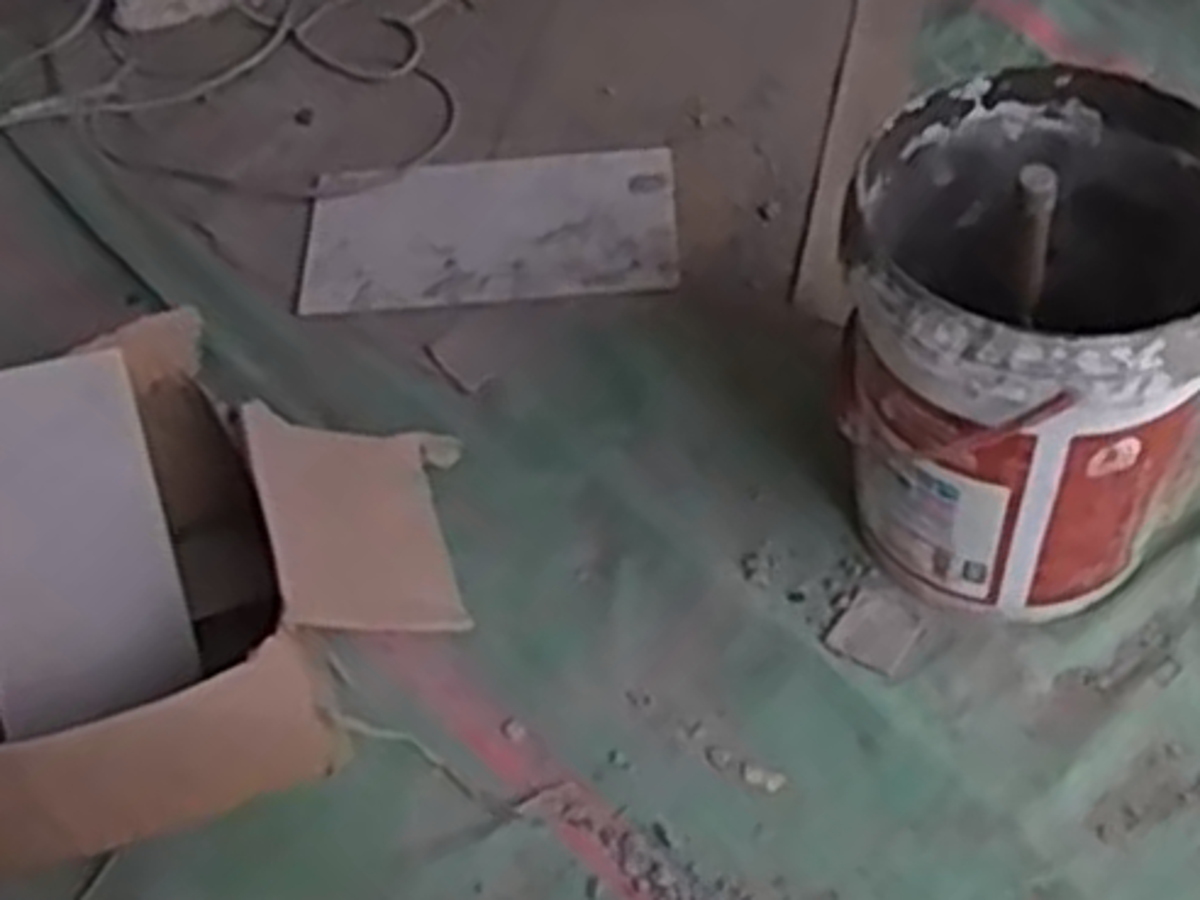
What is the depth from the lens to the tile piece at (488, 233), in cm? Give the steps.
Opposite edges: (305, 247), (677, 218)
Physical size across the line of sight ≈ 40.1 cm
Size in the image = √((677 − 305)² + (247 − 218)²) = 373 px
Focal length ≈ 1500 px
Distance from the camera = focal length × physical size ÷ size in the image = 1500 × 40.1 ÷ 373 = 161.3 cm
